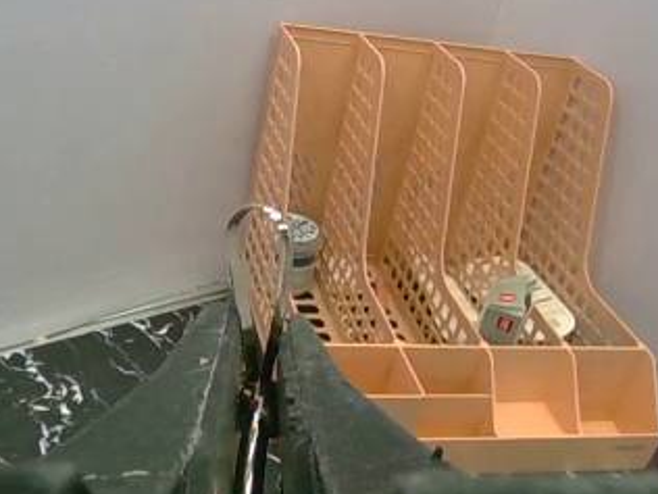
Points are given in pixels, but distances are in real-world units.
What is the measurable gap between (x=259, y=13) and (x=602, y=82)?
0.353m

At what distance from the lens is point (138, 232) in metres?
0.784

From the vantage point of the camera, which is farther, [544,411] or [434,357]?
[544,411]

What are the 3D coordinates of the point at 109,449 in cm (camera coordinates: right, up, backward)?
(-2.2, -2.1, -8.2)

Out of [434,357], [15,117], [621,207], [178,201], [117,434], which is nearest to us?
[117,434]

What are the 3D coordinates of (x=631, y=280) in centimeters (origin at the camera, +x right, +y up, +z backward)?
(30.9, -3.4, -86.2)

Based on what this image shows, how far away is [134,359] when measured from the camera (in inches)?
28.96

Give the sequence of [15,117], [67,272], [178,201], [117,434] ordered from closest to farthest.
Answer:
[117,434] < [15,117] < [67,272] < [178,201]

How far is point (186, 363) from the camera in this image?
112 mm

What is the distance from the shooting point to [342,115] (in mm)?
830

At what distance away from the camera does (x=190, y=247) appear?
2.751ft

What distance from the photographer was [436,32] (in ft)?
2.972

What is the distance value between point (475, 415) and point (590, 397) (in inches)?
5.26

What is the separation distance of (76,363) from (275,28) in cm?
36.4

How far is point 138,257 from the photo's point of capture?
2.619 feet

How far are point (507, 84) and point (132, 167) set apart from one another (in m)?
0.389

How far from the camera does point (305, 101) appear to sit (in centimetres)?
81.6

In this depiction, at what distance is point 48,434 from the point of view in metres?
0.635

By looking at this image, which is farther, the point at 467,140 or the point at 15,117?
the point at 467,140

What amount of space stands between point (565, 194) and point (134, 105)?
18.13 inches

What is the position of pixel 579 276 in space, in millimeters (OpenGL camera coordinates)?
(255, -29, -858)

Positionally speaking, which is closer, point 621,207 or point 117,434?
point 117,434

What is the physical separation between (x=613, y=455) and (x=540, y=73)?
15.17 inches
